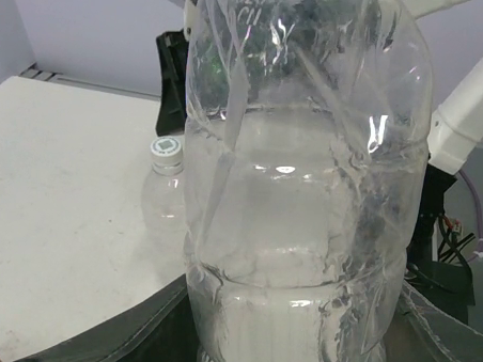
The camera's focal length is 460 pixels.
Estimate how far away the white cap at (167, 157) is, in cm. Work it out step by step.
Real size ≈ 3.7 cm
Edges: (167, 136), (167, 174)
Apparent size = 174 - 136 = 38 px
Depth = focal length * real size / apparent size = 460 * 3.7 / 38 = 44.8 cm
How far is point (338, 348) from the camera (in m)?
0.095
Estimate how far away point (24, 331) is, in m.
0.517
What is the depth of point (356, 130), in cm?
8.3
